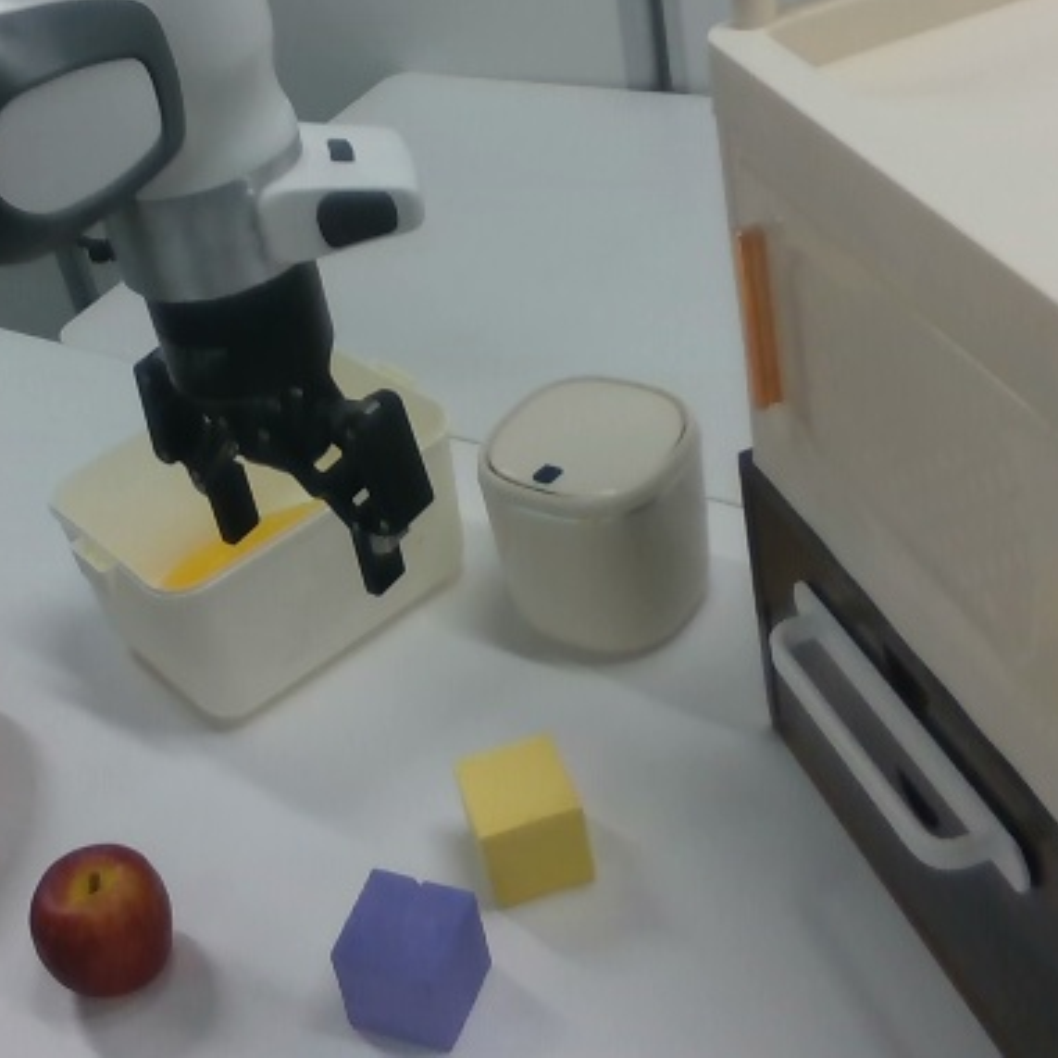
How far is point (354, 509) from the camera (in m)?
0.732
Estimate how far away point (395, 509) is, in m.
0.716
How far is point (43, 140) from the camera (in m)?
0.571
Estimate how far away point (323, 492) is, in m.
0.731
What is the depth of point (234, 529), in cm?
81.9
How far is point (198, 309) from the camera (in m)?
0.691
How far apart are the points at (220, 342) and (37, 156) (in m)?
0.142
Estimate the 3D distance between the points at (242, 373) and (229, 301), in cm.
3.1
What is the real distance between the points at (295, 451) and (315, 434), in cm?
1.4
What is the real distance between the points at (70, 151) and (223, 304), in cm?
12.8
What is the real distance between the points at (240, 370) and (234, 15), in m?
0.150
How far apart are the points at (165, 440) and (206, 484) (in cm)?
2.9
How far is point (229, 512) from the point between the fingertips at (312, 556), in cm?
4.7
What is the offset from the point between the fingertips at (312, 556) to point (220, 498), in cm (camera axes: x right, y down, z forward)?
-4.4, -2.7, 0.8
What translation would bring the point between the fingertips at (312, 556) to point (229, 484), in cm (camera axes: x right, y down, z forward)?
-4.0, -3.4, 1.0
